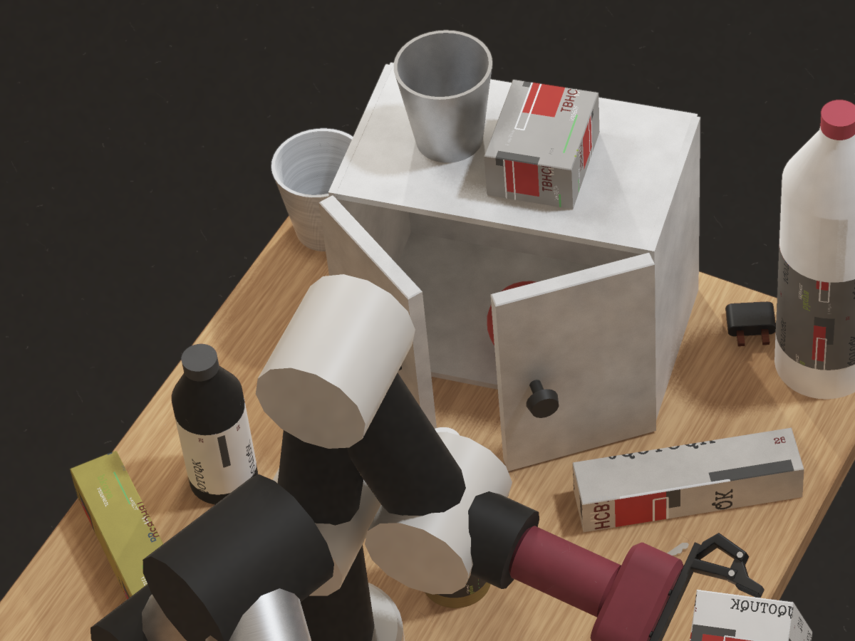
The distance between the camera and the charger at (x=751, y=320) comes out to 2.47 m.
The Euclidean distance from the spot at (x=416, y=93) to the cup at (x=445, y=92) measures 0.09 m.
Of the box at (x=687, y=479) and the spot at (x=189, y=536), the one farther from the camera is the box at (x=687, y=479).
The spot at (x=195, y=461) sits 2.35 m from the camera.
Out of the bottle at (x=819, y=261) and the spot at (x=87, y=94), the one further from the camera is the spot at (x=87, y=94).
